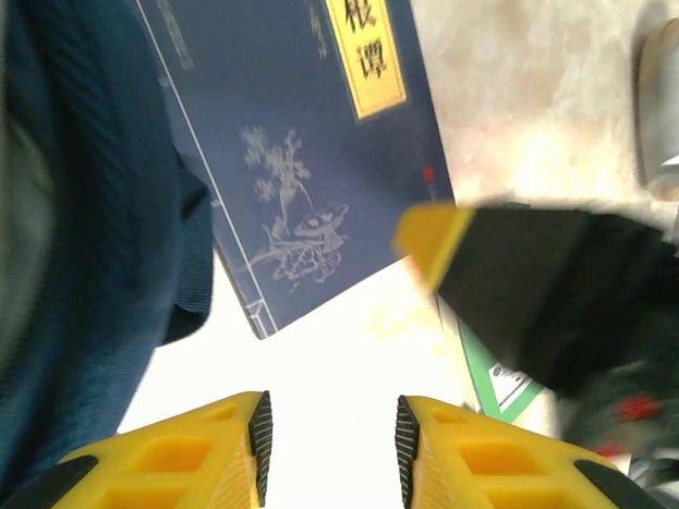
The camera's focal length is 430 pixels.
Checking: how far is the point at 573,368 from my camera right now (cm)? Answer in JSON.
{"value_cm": 13.1}
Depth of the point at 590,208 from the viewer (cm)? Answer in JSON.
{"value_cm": 13.1}
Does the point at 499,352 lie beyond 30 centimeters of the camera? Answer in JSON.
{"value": false}
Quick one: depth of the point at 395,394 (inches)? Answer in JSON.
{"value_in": 10.8}
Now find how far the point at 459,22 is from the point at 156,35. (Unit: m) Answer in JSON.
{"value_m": 0.175}
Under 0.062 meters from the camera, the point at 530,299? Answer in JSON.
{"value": false}
